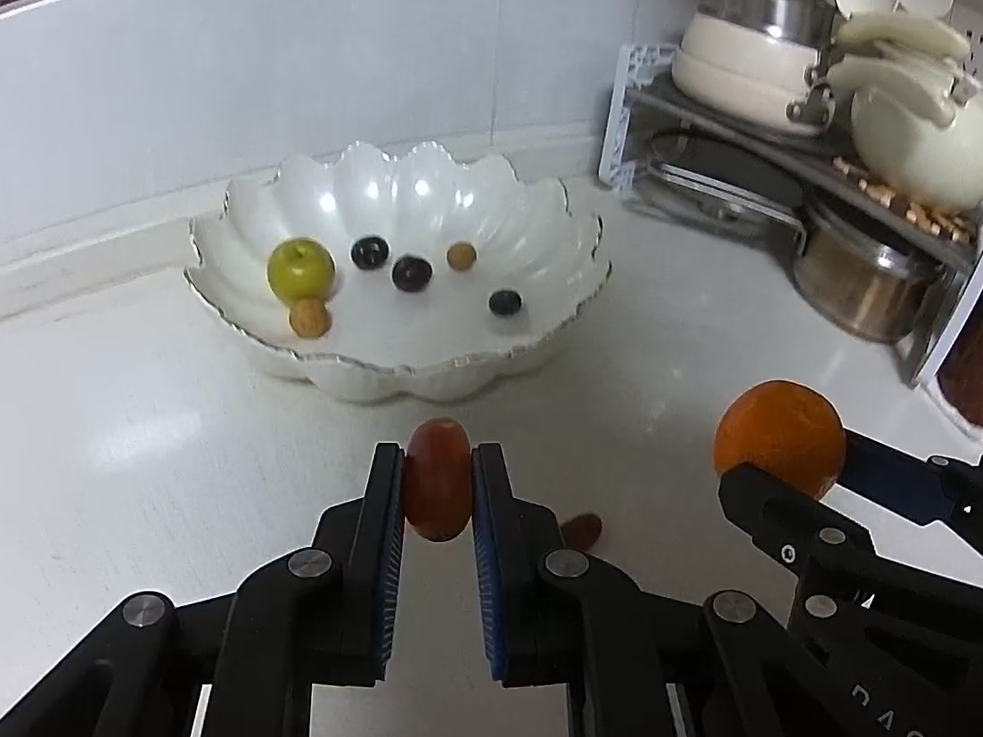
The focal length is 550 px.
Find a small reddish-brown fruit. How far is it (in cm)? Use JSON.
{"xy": [439, 487], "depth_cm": 11.5}
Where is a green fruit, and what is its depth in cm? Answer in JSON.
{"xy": [301, 267], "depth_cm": 36.1}
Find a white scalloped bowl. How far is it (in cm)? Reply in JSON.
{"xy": [537, 214], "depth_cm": 42.6}
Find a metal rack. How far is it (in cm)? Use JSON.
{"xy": [756, 143], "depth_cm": 40.2}
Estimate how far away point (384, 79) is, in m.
0.455
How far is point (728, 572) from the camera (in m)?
0.238
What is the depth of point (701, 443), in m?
0.309
